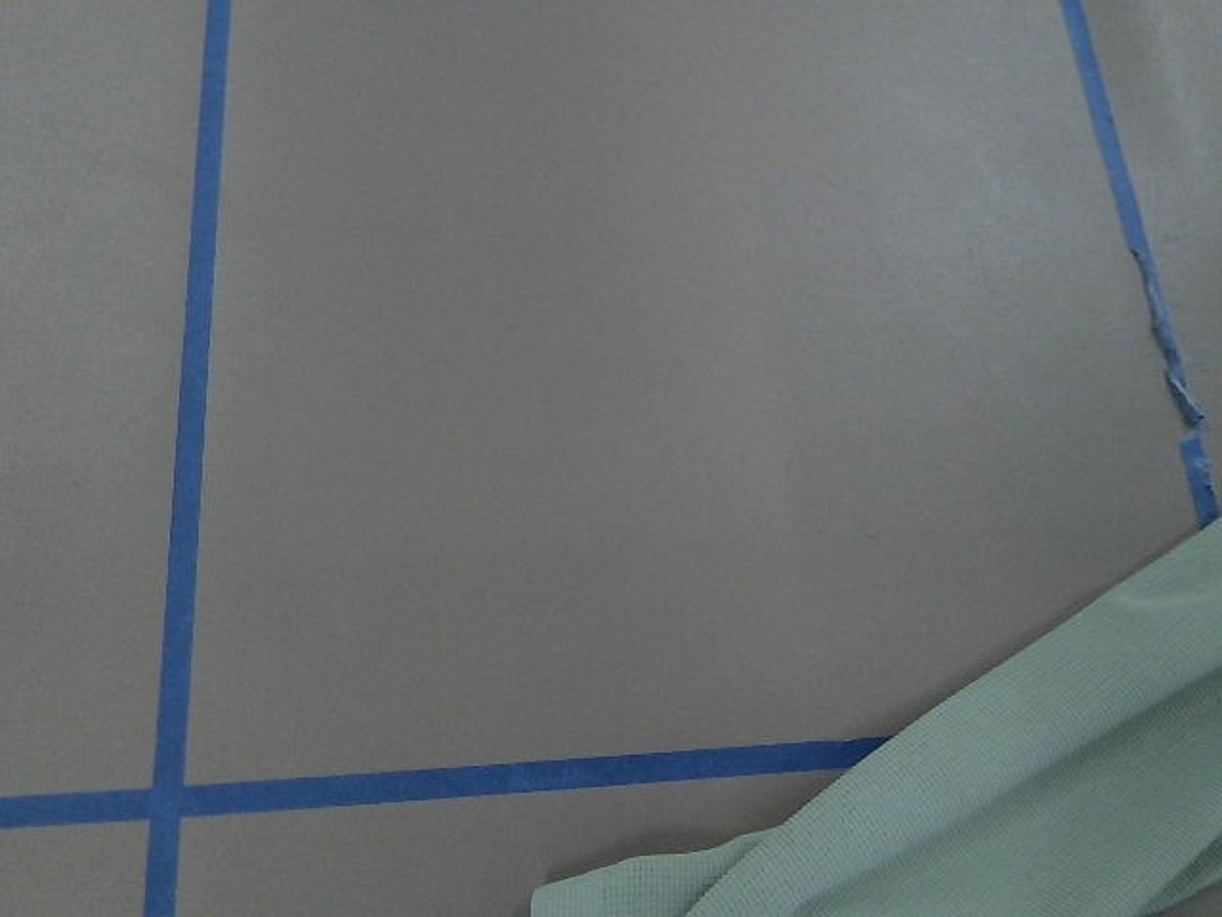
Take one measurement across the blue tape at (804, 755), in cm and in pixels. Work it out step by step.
Real size: about 23.7 cm
Edges: (183, 802), (869, 753)
Apparent size = sqrt((869 - 183)^2 + (802 - 753)^2) = 688 px
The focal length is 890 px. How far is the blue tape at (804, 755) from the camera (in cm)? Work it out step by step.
Depth = focal length * real size / apparent size = 890 * 23.7 / 688 = 30.7 cm
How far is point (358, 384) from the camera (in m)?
0.34
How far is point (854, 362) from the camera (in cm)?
36.4
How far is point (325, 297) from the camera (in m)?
0.35
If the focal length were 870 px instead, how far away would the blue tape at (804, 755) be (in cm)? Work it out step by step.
Depth = focal length * real size / apparent size = 870 * 23.7 / 688 = 30.0 cm
